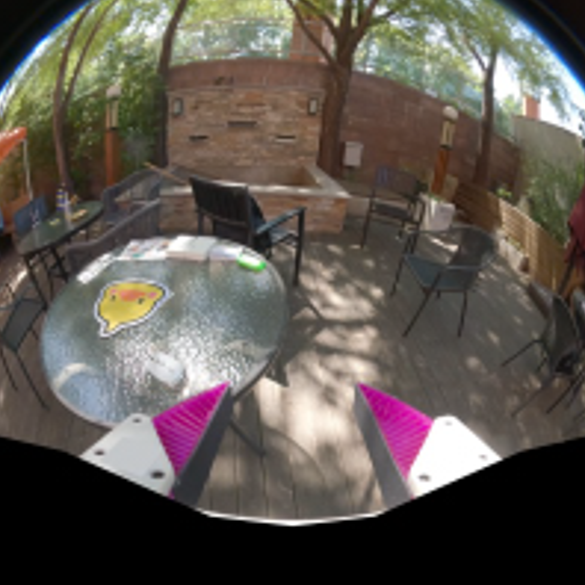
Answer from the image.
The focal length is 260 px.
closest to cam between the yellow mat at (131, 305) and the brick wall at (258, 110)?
The yellow mat, by the look of it.
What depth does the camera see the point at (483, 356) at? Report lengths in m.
Close to 1.53 m.
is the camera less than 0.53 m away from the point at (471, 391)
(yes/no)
No
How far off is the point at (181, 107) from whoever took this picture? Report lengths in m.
That's 3.13 m.
